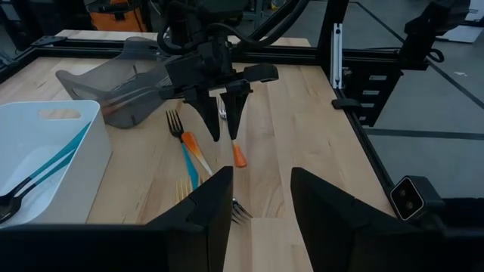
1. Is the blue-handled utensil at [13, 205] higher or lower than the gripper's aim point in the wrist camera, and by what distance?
5 inches down
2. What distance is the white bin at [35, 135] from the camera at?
14 inches
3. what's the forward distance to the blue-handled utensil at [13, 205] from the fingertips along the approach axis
6 inches
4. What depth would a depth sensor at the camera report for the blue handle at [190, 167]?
15 inches
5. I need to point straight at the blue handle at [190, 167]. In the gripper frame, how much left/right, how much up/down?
4 inches to the left; 4 inches down
